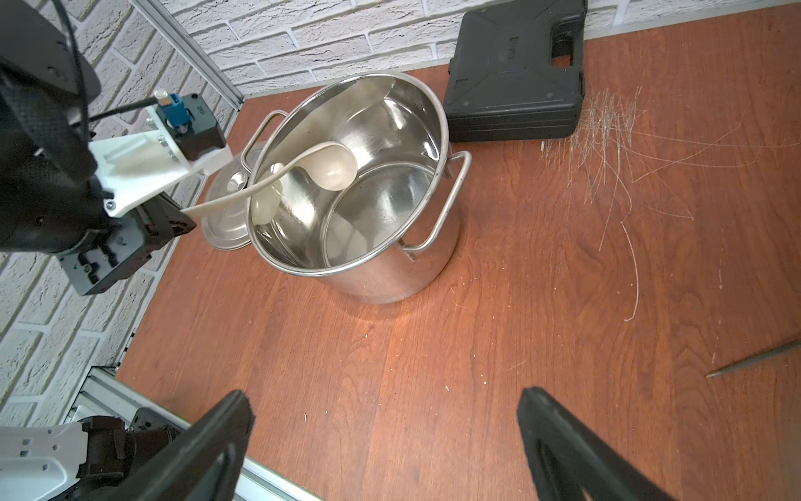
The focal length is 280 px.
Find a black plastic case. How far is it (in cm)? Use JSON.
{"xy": [510, 96], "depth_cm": 40.2}
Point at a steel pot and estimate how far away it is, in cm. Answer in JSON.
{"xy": [368, 237], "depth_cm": 46.9}
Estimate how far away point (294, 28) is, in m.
0.610
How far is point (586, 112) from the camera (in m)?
0.419
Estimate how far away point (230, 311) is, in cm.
52.0
